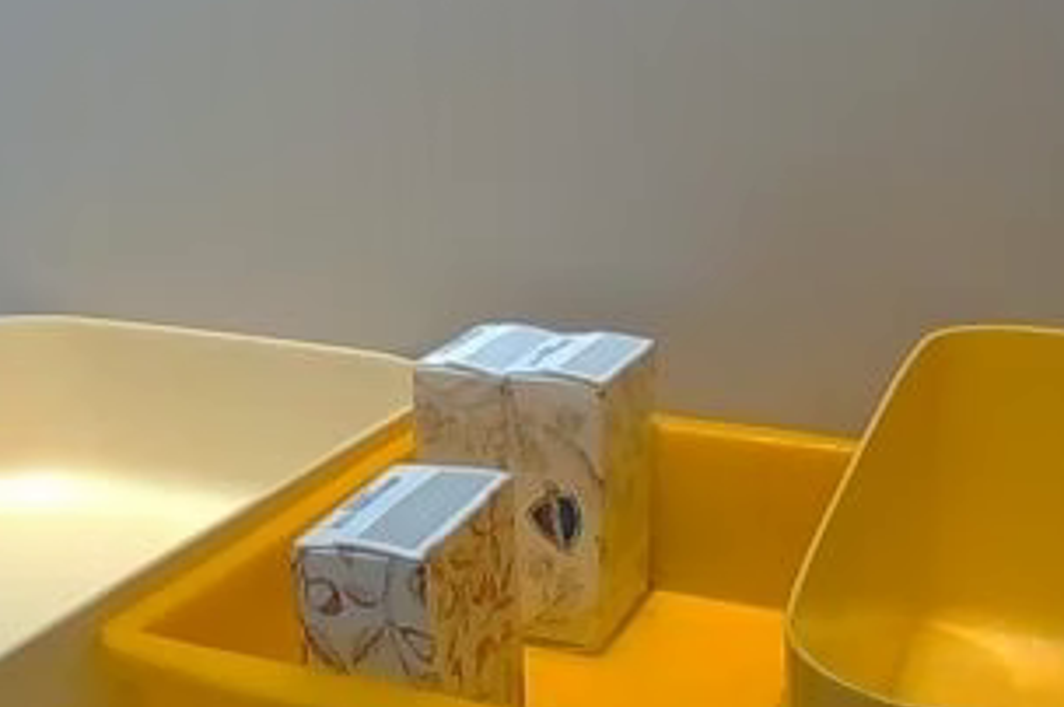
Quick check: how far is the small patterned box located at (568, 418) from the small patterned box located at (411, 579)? ~15.4 centimetres
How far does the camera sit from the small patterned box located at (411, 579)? ~31.7 centimetres
